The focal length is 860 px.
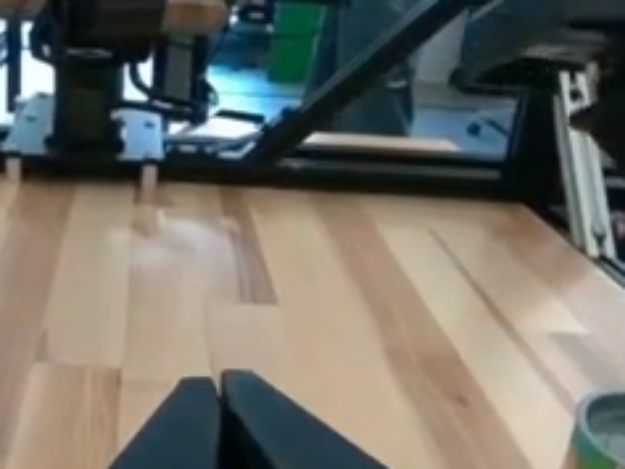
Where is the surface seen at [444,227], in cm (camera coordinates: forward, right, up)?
(65.8, 9.2, 0.4)

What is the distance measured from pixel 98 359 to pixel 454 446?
169 mm

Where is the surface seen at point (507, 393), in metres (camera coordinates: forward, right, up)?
(0.444, 0.092, -0.079)

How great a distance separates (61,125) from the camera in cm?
66.0

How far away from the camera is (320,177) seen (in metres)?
0.698

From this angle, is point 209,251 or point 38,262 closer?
point 38,262

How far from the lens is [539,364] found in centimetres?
48.0

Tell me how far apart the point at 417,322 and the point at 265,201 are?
0.201m

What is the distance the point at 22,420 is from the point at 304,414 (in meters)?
0.295

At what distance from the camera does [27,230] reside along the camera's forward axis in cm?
54.1

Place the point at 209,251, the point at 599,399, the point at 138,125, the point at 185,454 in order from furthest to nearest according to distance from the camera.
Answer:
the point at 138,125
the point at 209,251
the point at 599,399
the point at 185,454

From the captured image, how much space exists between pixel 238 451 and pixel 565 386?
0.402m

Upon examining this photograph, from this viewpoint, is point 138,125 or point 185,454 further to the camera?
point 138,125

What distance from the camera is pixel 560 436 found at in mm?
416

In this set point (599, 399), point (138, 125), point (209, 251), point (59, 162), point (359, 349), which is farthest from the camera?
point (138, 125)

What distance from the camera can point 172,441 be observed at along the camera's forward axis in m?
0.083

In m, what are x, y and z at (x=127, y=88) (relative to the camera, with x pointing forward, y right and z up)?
(0.698, -0.153, 0.122)

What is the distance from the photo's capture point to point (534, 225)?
691mm

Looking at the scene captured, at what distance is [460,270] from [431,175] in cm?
15.2

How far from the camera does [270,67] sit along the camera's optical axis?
3642 mm

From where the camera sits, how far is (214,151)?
2.265 ft

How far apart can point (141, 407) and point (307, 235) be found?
25.3 cm

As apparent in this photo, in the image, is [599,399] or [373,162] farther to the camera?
[373,162]
